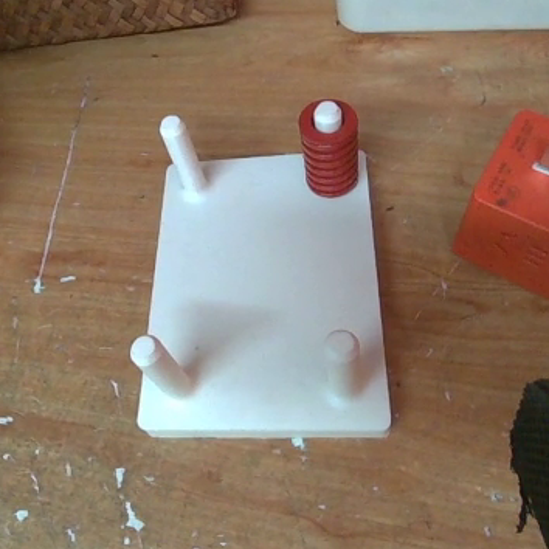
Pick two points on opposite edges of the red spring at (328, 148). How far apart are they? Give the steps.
Actual size ≈ 2.8 cm
Endpoints: (303, 148), (357, 148)
Size in pixels = 357 - 303 = 54 px
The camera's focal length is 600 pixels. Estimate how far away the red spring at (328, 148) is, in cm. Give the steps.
Depth = focal length × actual size / size in pixels = 600 × 2.8 / 54 = 31.1 cm
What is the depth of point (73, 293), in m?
0.356
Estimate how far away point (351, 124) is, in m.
0.300
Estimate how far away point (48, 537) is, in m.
0.285
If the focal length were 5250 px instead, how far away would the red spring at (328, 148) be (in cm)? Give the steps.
Depth = focal length × actual size / size in pixels = 5250 × 2.8 / 54 = 272.2 cm
